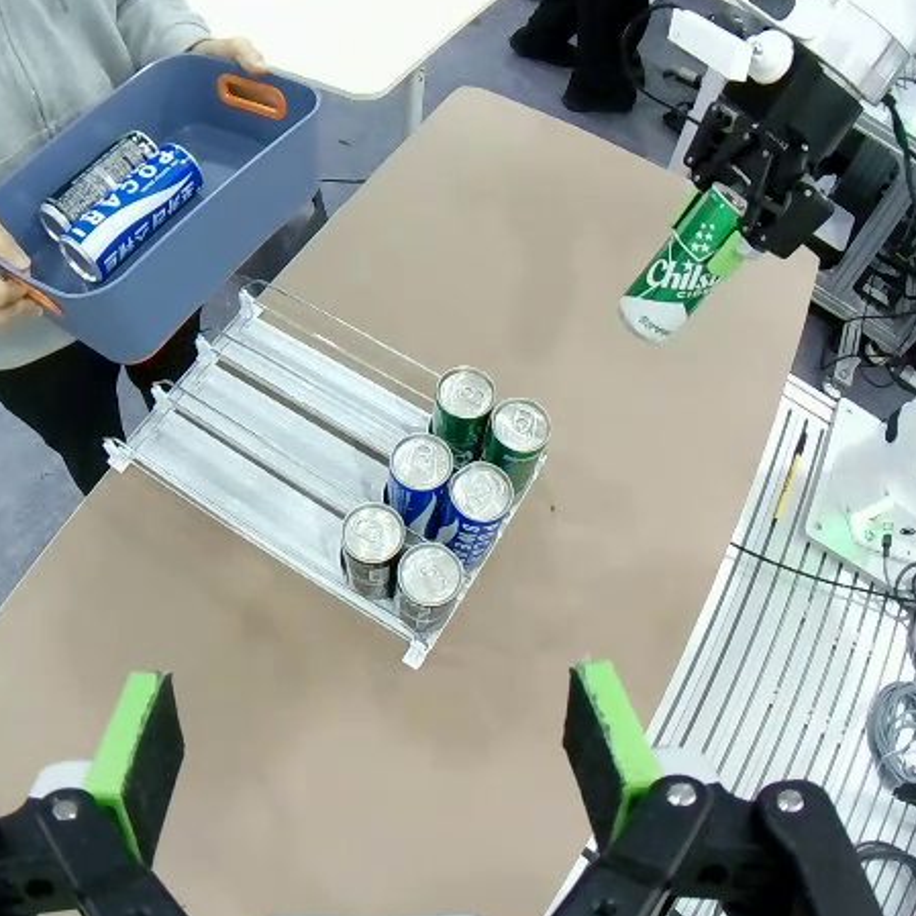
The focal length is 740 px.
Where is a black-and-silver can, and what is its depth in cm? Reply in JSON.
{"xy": [374, 539], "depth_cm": 58.1}
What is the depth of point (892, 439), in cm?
77.0
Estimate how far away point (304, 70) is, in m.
1.049
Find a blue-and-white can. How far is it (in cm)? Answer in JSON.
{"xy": [423, 458], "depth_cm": 59.4}
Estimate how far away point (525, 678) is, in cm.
65.4
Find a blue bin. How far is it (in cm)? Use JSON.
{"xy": [245, 129], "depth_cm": 65.3}
